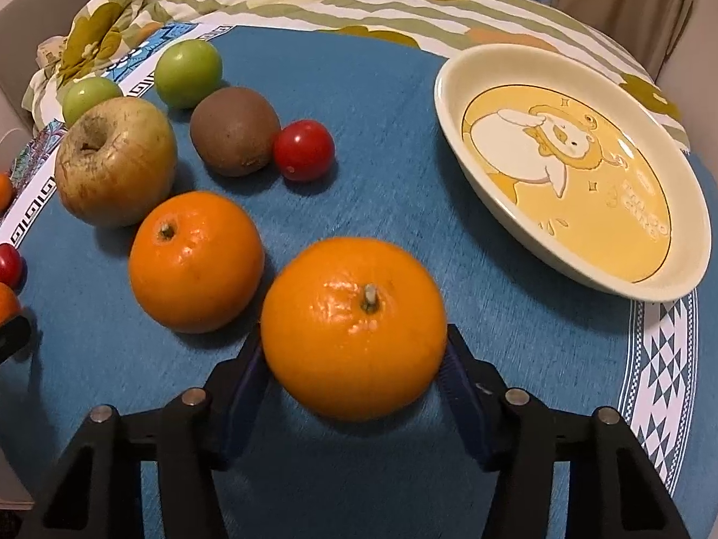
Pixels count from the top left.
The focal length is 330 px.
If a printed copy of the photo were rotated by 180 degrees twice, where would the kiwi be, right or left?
left

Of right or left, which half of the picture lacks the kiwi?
right

